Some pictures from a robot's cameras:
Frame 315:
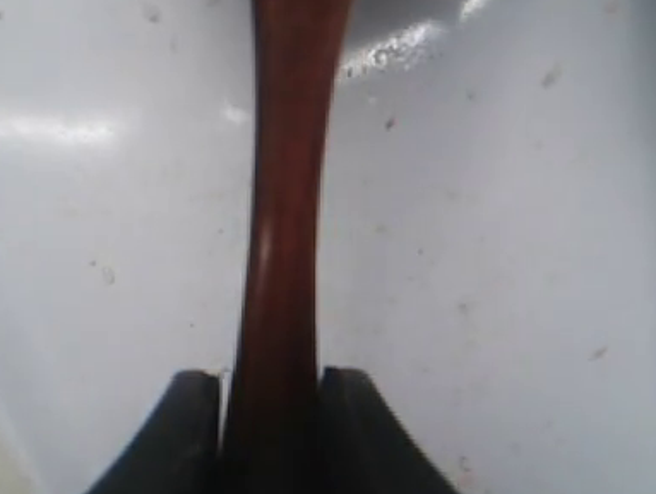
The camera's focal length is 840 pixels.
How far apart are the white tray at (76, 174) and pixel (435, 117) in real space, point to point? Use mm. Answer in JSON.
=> {"result_mm": 87}
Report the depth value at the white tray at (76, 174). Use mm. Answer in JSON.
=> {"result_mm": 199}
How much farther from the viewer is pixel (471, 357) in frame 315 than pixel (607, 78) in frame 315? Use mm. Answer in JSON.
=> {"result_mm": 36}
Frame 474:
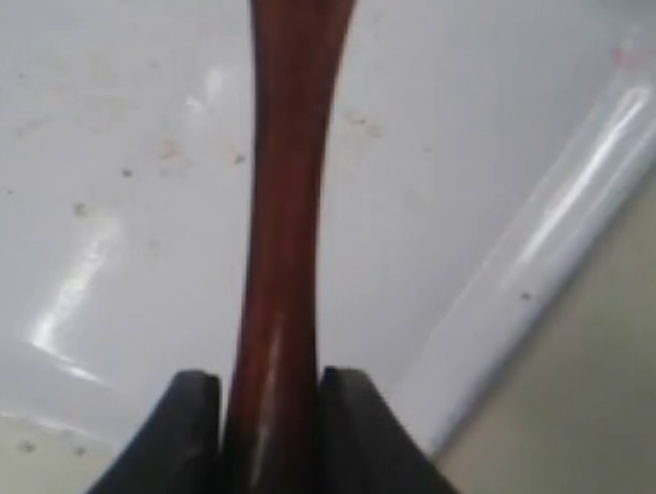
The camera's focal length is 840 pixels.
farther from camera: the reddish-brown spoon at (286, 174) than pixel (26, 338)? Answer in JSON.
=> {"result": false}
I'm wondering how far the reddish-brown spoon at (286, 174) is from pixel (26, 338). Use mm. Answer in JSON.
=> {"result_mm": 157}
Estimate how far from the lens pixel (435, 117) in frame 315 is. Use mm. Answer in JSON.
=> {"result_mm": 198}
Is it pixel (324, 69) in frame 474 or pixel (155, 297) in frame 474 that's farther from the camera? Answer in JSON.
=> {"result": "pixel (155, 297) in frame 474"}
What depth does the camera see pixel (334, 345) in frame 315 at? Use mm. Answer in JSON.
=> {"result_mm": 228}
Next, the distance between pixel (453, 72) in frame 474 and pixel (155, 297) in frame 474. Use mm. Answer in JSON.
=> {"result_mm": 101}
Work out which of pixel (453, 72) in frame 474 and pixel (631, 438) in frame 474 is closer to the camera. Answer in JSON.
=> {"result": "pixel (453, 72) in frame 474"}
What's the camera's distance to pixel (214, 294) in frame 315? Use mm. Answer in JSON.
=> {"result_mm": 218}
